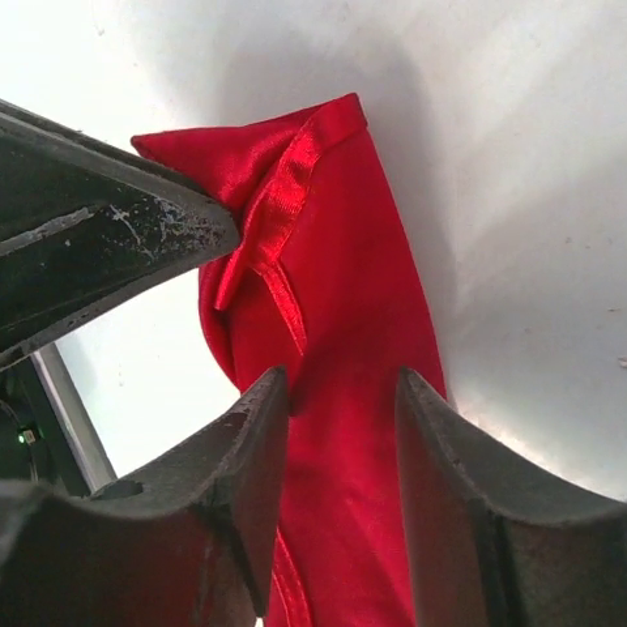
Query: What is the projected distance from the fingertips to the red cloth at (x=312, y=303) along the approach direction, in centimeters?
Result: Something like 1.9 centimetres.
Query: Tell me the sideways offset of the red cloth relative to the end effector. In centimeters, please.
Result: 0.8 centimetres left, more or less.
